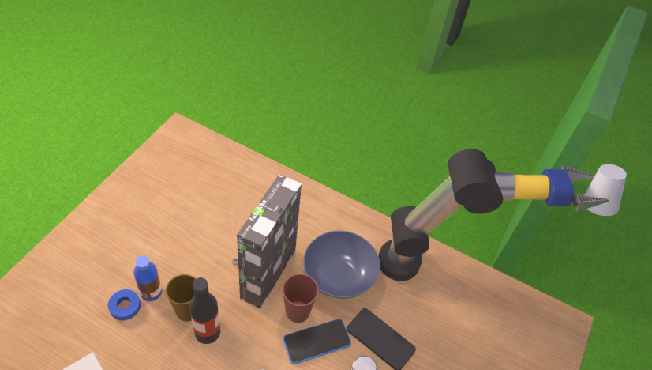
Q: Is the spot at pixel 334,184 or is the cup at 181,294 the farther one from the camera?
A: the spot at pixel 334,184
Q: If I'm looking through this camera, how far away is the spot at pixel 455,279, in m?
A: 1.55 m
Q: Please tell me the depth of the box at 268,240 as seen from the camera. Measure in m.
A: 1.27 m
